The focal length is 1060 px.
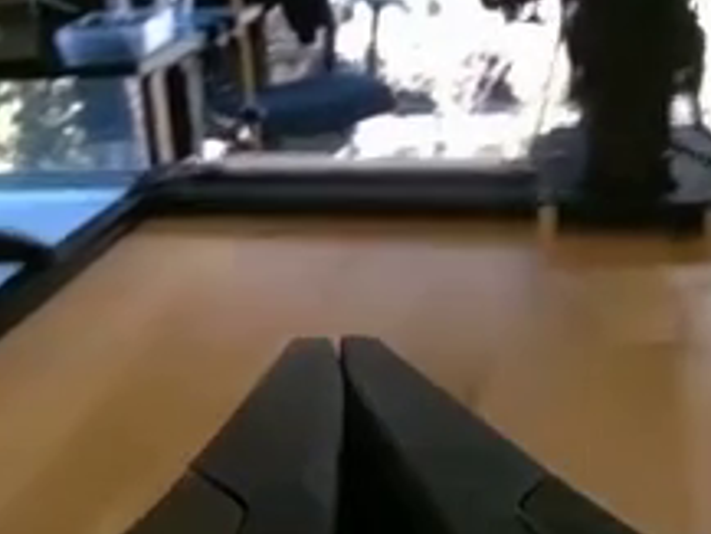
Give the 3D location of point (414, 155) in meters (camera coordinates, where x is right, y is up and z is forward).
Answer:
(0.047, 0.095, 0.909)

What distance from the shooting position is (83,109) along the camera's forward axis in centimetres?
390.5

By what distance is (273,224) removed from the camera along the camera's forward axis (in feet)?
2.663

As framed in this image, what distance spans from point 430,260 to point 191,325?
17.5 centimetres

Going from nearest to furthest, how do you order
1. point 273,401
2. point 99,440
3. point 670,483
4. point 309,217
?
point 273,401 < point 670,483 < point 99,440 < point 309,217

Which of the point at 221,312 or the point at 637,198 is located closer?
the point at 221,312

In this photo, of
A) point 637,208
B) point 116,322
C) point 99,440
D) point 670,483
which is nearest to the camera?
point 670,483

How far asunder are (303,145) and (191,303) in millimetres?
2750

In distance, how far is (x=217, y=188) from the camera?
2.833 ft

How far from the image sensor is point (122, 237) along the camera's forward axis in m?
0.803

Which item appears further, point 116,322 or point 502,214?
point 502,214

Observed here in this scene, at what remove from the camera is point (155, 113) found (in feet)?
8.751

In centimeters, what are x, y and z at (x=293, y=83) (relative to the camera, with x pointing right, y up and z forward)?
(-21.0, 59.8, 342.5)

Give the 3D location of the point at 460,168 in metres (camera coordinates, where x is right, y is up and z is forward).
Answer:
(0.081, 0.080, 0.865)

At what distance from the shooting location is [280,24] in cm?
342.6

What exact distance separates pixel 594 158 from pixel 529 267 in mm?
115

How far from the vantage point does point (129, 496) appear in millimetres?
469

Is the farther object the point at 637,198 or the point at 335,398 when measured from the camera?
the point at 637,198

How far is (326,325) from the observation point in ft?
2.048

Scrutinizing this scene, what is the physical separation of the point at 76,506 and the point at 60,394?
11.1 cm

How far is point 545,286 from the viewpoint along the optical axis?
66.5 cm

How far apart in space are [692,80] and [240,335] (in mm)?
353
